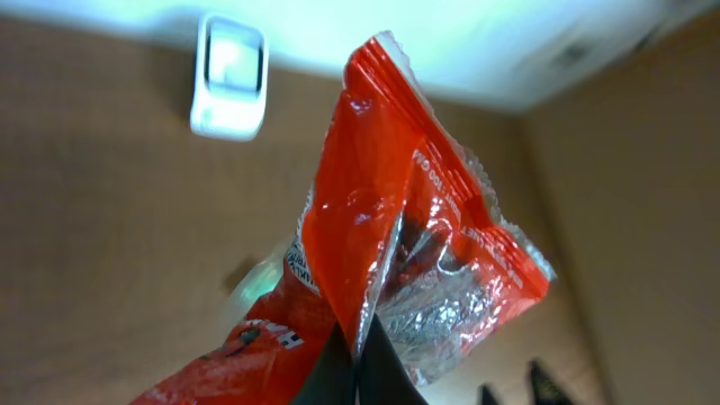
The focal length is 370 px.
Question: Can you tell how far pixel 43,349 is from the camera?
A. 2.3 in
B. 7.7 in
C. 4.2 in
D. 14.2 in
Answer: D.

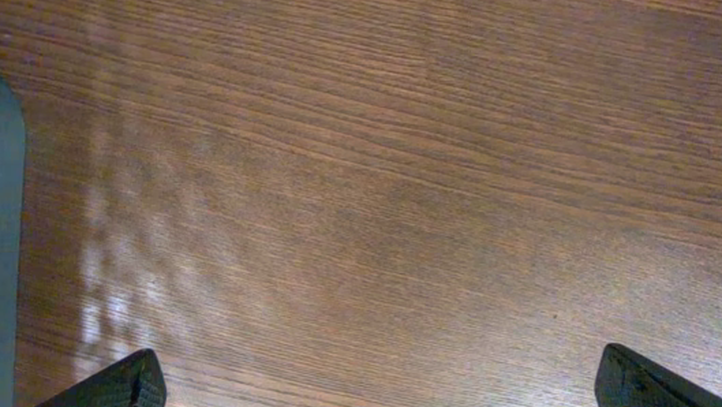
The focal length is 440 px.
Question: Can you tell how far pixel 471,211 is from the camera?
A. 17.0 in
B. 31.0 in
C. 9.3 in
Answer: C.

